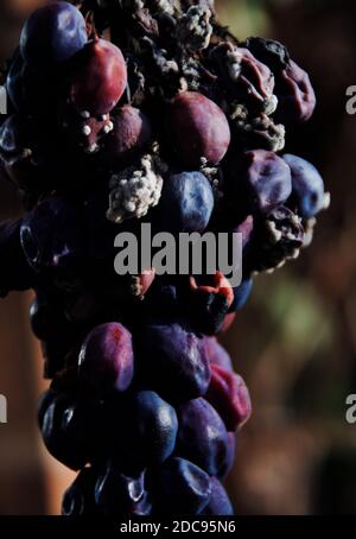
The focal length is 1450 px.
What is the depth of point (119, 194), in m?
0.306
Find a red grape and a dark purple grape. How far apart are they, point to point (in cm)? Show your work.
Red grape: pixel (99, 78), depth: about 30.1 cm
Dark purple grape: pixel (147, 430), depth: about 31.7 cm
Difference in the image plane: about 7.5 cm
Depth difference = 31.7 - 30.1 = 1.6 cm
Straight-line distance = sqrt(difference in the image plane^2 + depth difference^2) = sqrt(7.5^2 + 1.6^2) = 7.7 cm
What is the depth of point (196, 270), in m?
0.322
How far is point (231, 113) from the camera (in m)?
0.320
